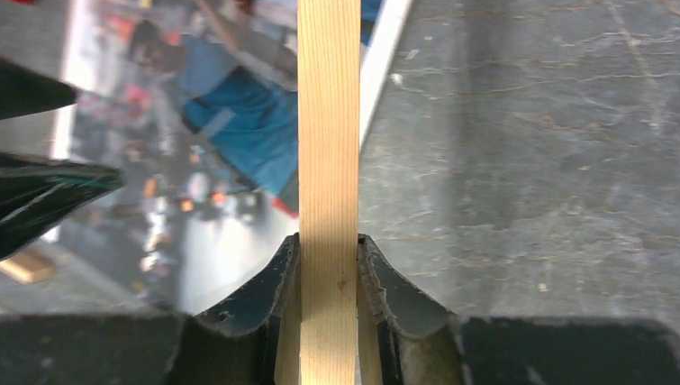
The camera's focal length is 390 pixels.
1. Depth to pixel (122, 270), please. (in millimetres) Reply in plain English.
366 mm or so.
2. Compute the depth of pixel (292, 12) in camera coordinates. (in millimetres) Reply in plain English.
Close to 271 mm.
3. For this image, determine the depth of pixel (285, 26). (in millimetres) Reply in plain English.
It's roughly 274 mm from the lens.
4. Estimate depth: pixel (503, 132). (in millimetres) Reply in plain English.
Around 235 mm.
5. Which sits in front relative to the camera, pixel (633, 51) or pixel (80, 259)? Reply in plain English.
Pixel (633, 51) is closer to the camera.
6. Measure pixel (40, 262) to pixel (503, 132), straight line. (in millimetres) Reply in plain English.
Around 471 mm, point to point.
7. Estimate how far from the lens pixel (40, 262) is. (in millimetres) Reply in plain English.
411 mm or so.
8. Distance of pixel (633, 51) relative to pixel (292, 12) in millimetres? Reply in plain English.
Straight line: 205 mm.
